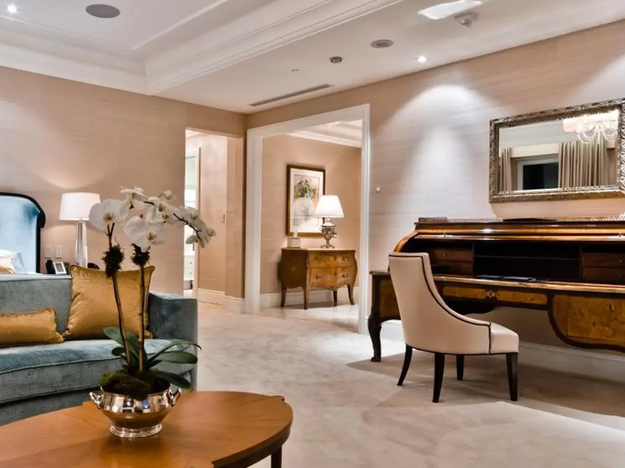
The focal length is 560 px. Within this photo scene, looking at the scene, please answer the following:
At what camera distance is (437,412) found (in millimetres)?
3190

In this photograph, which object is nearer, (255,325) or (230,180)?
(255,325)

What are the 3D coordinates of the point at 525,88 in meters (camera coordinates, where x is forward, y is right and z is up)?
(4.64, 1.57, 1.10)

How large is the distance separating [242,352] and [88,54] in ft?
10.5

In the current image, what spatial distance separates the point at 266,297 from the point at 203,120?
7.91 ft

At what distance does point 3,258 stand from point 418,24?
136 inches

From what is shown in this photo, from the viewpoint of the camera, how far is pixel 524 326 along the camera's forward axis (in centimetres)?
464

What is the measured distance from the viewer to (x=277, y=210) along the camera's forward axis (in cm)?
750

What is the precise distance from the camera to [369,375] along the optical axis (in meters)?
3.99

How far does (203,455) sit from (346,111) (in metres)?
4.86

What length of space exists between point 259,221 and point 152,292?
13.2 feet

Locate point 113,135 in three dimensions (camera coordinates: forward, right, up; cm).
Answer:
(554, -204, 101)

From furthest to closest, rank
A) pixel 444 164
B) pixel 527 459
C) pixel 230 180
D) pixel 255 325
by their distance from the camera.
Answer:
pixel 230 180 → pixel 255 325 → pixel 444 164 → pixel 527 459

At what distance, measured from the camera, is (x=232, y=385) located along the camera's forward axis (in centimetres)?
348

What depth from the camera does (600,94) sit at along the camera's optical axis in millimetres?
4288

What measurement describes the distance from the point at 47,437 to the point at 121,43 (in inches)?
173

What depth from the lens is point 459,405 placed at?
10.9 feet

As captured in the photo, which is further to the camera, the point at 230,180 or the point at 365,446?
the point at 230,180

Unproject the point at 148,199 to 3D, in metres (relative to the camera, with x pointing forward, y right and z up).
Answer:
(1.60, -0.49, 0.10)

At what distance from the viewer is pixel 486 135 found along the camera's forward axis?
190 inches

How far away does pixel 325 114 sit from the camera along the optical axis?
6076 mm

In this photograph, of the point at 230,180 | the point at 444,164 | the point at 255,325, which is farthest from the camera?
the point at 230,180

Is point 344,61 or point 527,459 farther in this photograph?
point 344,61
